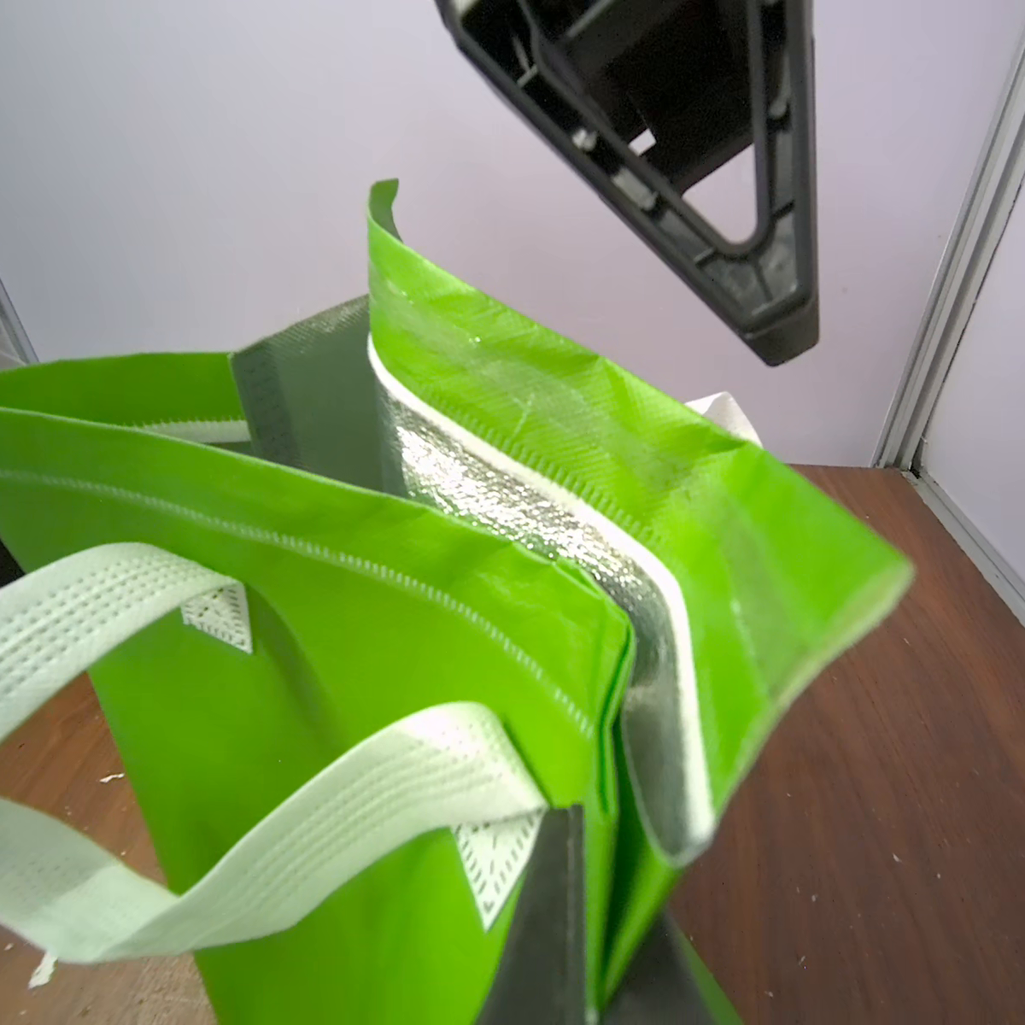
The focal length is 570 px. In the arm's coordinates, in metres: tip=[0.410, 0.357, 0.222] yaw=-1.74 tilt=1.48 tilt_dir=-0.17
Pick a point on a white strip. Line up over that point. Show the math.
White strip: at (511, 464)
Going straight down, the gripper lands at: (559, 841)
Offset right in the image ~ -0.011 m
Offset up in the image ~ 0.042 m
Image right, in the arm's axes = (cos(yaw), sin(yaw)) = (cos(-1.74), sin(-1.74)) = (-0.168, -0.986)
Image up, in the arm's axes = (-sin(yaw), cos(yaw)) = (0.986, -0.168)
Move = offset right * image right + offset up * image up = -0.011 * (-0.168, -0.986) + 0.042 * (0.986, -0.168) = (0.043, 0.004) m
Target = tip + move = (0.410, 0.357) + (0.043, 0.004) = (0.453, 0.361) m
Distance to move = sqrt(0.043**2 + 0.004**2) = 0.043 m
Lined up before the move (within 0.02 m)? 0.043 >= 0.02, so no
